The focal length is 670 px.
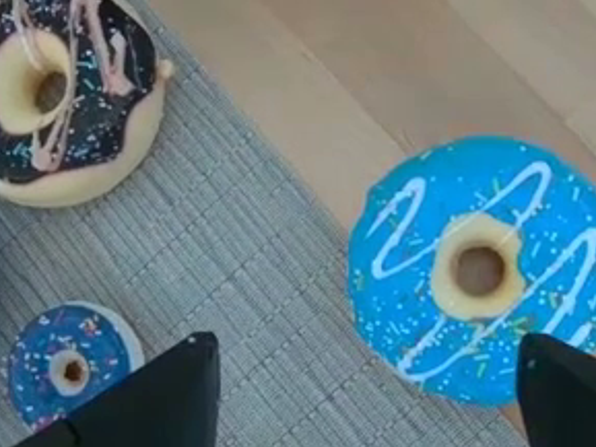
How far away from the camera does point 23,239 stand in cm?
25.7

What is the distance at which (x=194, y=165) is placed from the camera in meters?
0.251

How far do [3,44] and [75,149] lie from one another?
0.160 ft

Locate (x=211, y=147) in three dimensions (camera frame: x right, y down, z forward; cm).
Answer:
(-3.2, -2.8, 25.1)

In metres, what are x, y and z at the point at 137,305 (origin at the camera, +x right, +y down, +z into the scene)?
(-0.059, 0.031, 0.246)

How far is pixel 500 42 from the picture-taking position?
240 mm

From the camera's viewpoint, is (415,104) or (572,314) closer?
(572,314)

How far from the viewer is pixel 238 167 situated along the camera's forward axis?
248mm

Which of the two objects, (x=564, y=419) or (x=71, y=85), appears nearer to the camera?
(x=564, y=419)

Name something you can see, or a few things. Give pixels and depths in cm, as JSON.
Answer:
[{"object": "chocolate donut", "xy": [48, 87], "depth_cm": 25.5}, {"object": "small blue donut", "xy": [69, 367], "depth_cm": 23.3}]

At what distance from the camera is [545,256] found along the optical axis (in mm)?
197

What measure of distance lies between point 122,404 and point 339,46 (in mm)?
197

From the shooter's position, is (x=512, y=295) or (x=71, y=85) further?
(x=71, y=85)

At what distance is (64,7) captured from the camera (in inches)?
9.29

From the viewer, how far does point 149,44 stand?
0.782ft

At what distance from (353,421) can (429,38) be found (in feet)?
0.459

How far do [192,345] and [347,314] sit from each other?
14.0cm

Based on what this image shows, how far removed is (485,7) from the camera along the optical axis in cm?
24.3
